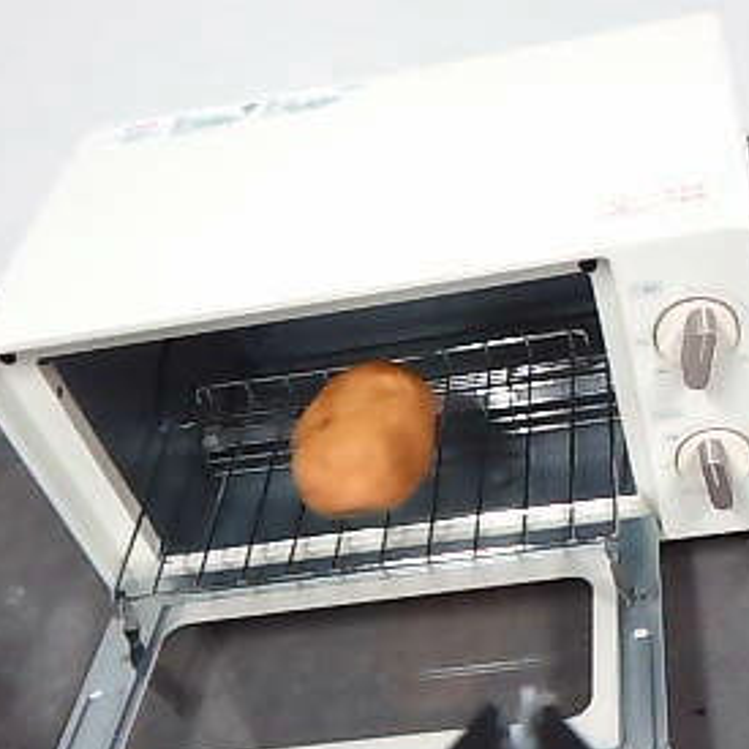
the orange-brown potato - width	6.7 centimetres.
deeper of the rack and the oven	The rack.
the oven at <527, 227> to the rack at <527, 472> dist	16.5 centimetres.
